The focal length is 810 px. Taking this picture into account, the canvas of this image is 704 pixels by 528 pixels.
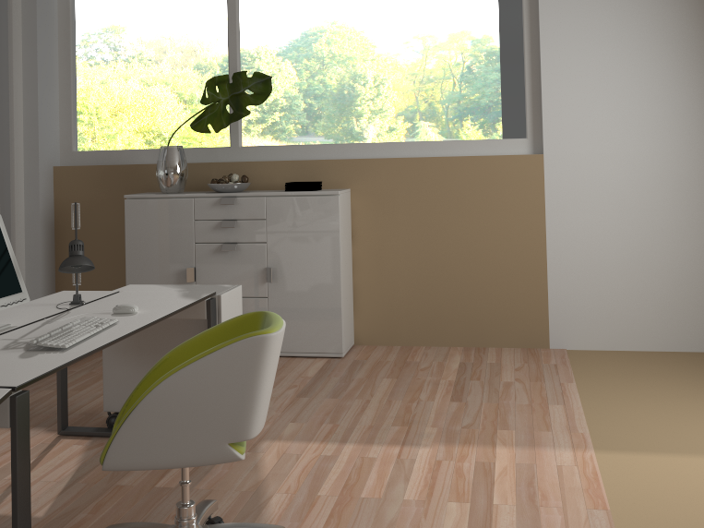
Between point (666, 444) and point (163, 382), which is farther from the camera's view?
point (666, 444)

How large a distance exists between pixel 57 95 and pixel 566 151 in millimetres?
3806

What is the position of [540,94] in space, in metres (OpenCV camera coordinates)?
(1.29, -1.15, 5.45)

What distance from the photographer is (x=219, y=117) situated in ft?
18.4

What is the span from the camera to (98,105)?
6105 mm

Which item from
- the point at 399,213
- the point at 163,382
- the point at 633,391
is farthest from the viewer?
the point at 399,213

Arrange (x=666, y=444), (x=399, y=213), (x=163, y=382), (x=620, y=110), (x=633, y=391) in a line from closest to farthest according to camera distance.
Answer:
1. (x=163, y=382)
2. (x=666, y=444)
3. (x=633, y=391)
4. (x=620, y=110)
5. (x=399, y=213)

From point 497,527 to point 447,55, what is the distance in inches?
136

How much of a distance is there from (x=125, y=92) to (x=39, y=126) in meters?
0.66

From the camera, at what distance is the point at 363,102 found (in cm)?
571

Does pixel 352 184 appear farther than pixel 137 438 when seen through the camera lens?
Yes

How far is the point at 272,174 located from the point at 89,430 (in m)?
2.29

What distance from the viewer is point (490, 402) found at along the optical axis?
177 inches

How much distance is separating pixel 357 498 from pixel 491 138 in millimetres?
3003

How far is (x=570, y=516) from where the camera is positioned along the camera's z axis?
10.3 ft

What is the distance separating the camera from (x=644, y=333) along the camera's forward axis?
545 cm

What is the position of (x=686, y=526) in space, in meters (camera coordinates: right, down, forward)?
(1.17, 0.91, 3.02)

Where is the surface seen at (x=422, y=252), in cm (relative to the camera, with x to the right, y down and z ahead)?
(48, -8, 567)

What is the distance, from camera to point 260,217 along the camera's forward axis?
5.46 metres

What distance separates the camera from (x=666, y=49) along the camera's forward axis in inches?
203

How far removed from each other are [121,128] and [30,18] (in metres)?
1.03

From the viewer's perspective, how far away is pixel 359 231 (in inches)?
226

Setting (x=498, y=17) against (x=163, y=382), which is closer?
(x=163, y=382)
